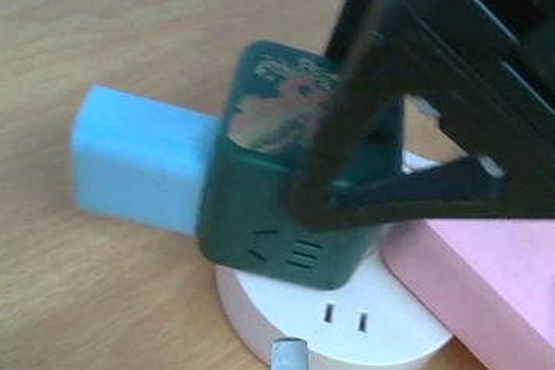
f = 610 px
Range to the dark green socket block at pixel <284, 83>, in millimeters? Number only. 187
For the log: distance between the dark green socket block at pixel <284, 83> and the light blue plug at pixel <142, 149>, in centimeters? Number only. 4.7
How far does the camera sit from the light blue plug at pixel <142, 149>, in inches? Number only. 7.2
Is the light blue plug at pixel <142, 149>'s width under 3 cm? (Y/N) N
